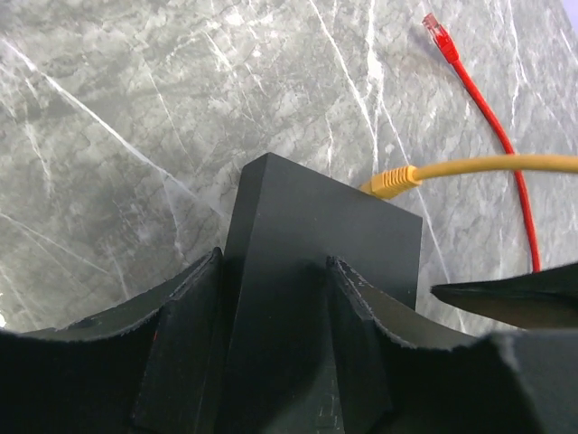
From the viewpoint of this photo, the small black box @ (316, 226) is 15.1 centimeters away.
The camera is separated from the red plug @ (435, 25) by 25.9 centimeters.
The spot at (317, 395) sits 14.0 centimeters from the camera.
